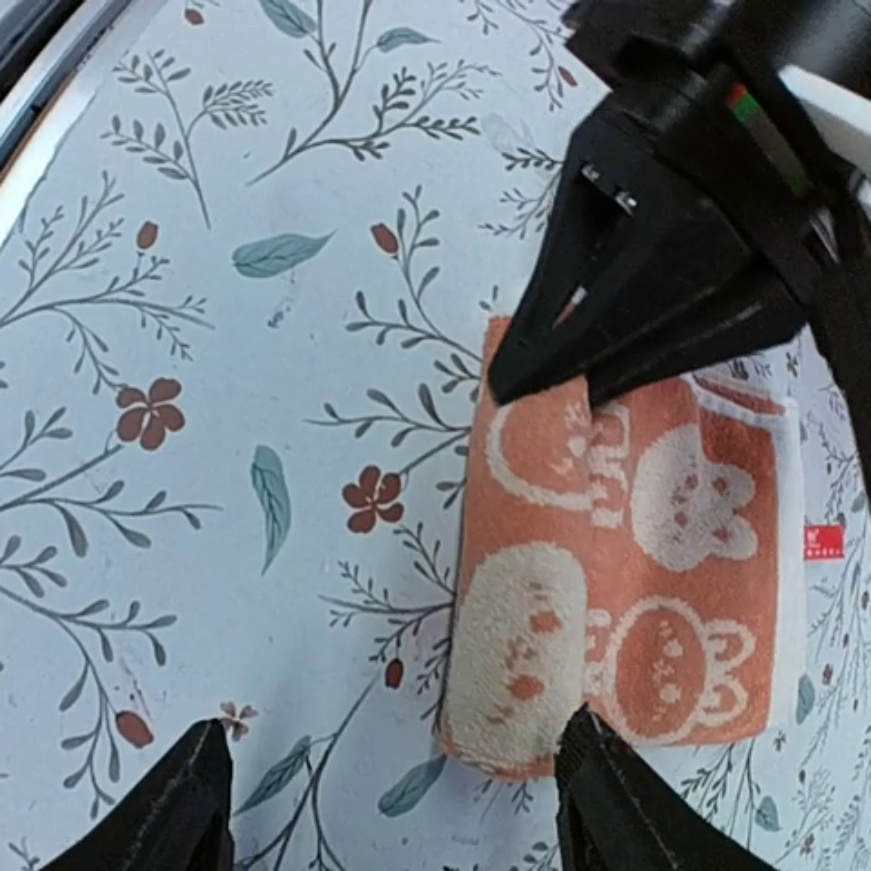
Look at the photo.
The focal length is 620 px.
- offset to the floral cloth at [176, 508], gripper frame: Left: 5.3 cm; up: 0.7 cm; forward: 6.2 cm.
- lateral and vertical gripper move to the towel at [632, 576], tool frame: Right: 7.3 cm; down: 2.7 cm.
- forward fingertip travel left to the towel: 7.7 cm.
